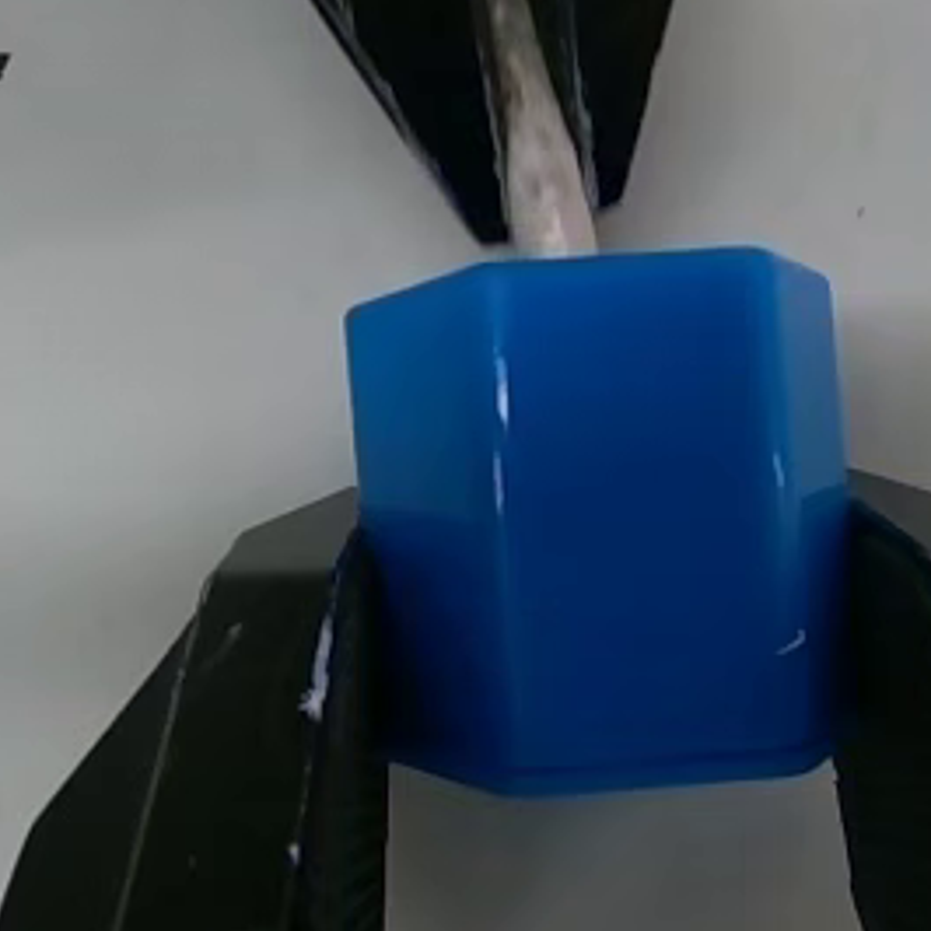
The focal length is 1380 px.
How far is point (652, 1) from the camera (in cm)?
8.6
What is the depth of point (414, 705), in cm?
8.3
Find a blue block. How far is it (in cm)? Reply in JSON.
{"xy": [593, 509], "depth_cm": 7.7}
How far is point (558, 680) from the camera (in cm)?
7.7
